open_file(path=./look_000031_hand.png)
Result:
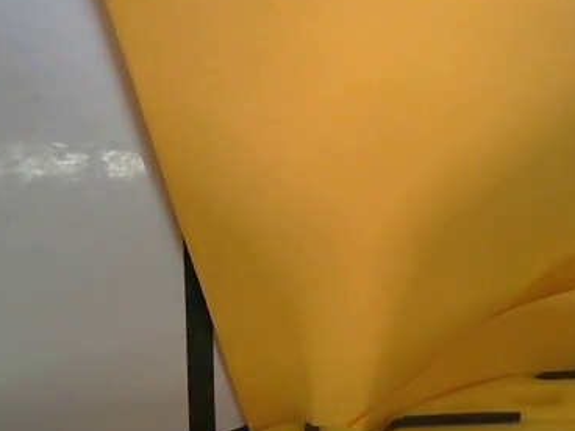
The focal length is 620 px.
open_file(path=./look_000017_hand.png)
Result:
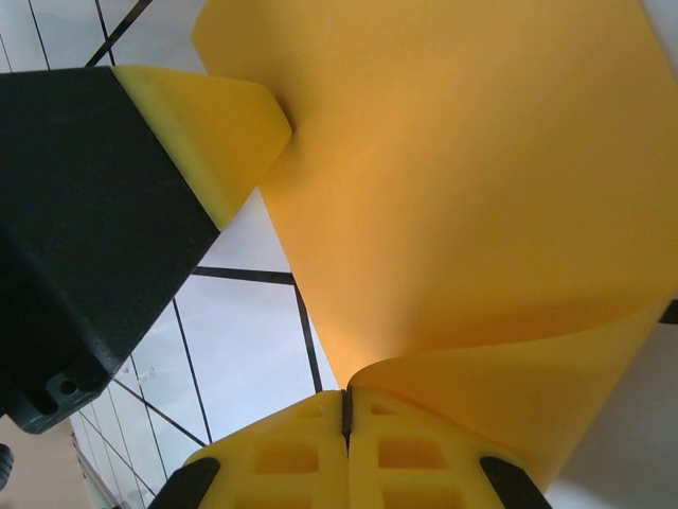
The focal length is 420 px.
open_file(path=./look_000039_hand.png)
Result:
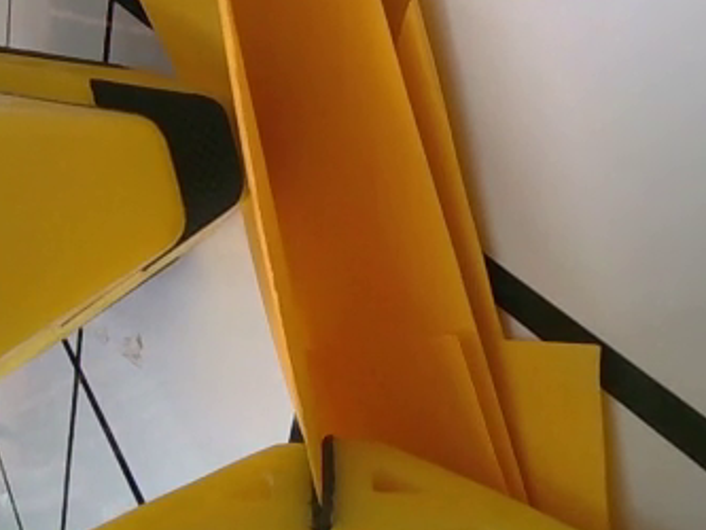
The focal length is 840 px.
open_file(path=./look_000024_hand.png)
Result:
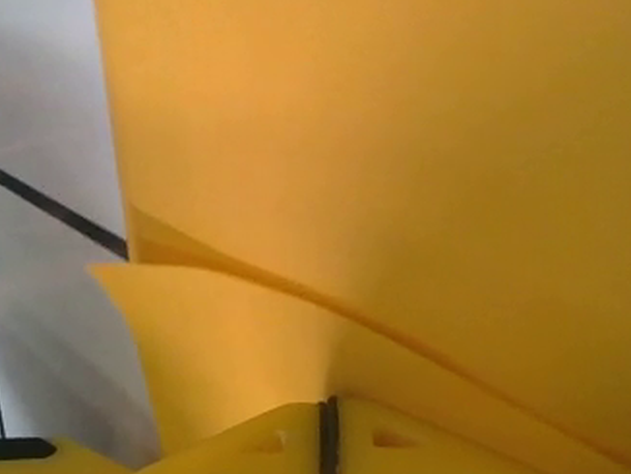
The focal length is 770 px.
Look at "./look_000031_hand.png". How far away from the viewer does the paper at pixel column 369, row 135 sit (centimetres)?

Approx. 9.3 cm.

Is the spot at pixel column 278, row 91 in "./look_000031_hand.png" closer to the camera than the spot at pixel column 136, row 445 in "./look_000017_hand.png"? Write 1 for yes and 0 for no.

1

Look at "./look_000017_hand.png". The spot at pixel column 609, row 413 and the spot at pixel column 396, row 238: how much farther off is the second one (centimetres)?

Approx. 2.3 cm.

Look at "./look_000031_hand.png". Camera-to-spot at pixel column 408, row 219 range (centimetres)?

Approx. 10.0 cm.

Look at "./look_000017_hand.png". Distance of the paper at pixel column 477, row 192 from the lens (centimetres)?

Approx. 8.0 cm.

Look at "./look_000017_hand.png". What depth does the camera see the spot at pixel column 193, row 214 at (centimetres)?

Approx. 8.2 cm.

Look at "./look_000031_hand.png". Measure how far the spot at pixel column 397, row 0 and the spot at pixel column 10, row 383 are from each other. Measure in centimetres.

Approx. 7.4 cm.

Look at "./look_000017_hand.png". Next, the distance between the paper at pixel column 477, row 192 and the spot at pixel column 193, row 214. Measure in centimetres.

Approx. 5.5 cm.

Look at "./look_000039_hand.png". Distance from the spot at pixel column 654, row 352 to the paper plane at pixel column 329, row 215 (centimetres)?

Approx. 4.4 cm.

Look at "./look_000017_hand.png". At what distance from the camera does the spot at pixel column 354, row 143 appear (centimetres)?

Approx. 9.8 cm.

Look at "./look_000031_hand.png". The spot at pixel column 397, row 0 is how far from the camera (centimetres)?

Approx. 9.3 cm.

